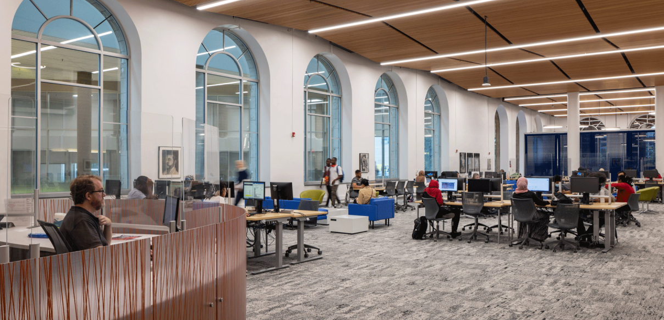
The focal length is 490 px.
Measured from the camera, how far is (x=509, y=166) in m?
24.3

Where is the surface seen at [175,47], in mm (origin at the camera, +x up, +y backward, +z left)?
(2246, -9993, 3126)

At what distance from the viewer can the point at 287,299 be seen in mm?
4871

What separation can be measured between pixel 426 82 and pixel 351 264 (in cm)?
1279

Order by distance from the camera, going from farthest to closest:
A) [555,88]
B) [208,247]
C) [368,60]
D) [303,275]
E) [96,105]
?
[555,88] → [368,60] → [303,275] → [96,105] → [208,247]

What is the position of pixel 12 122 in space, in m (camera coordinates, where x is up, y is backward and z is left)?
(0.16, -2.16, 1.36)

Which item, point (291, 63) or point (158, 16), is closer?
point (158, 16)

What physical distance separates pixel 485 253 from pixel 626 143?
58.8 ft

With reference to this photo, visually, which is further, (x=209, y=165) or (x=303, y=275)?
(x=303, y=275)

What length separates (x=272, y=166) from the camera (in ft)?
40.0

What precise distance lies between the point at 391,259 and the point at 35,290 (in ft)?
17.8

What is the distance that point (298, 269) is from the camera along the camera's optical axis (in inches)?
246

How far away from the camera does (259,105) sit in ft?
40.5

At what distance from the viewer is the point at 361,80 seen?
1520 cm

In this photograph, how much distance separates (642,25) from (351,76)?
7.51 m

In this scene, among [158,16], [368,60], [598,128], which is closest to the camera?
[158,16]

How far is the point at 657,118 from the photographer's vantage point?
18.3 metres

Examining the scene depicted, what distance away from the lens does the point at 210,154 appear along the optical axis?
148 inches

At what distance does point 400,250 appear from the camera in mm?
7558

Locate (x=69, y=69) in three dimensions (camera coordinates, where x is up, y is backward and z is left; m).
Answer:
(1.58, -8.74, 4.55)

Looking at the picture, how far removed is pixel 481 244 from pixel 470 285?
2.95 m

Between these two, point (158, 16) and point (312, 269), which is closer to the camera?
point (312, 269)

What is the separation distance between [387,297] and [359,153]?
10362 millimetres
